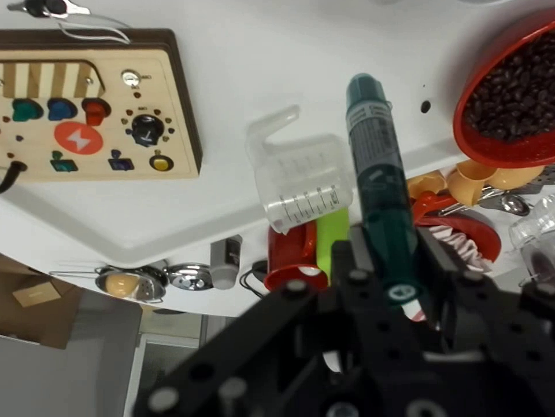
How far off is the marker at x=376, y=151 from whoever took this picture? 6.9 inches
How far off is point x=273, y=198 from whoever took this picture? 16.3 inches
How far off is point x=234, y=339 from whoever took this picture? 3.9 inches
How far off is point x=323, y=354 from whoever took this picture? 4.8 inches
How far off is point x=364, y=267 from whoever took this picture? 5.4 inches
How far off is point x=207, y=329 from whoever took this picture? 53.1 inches
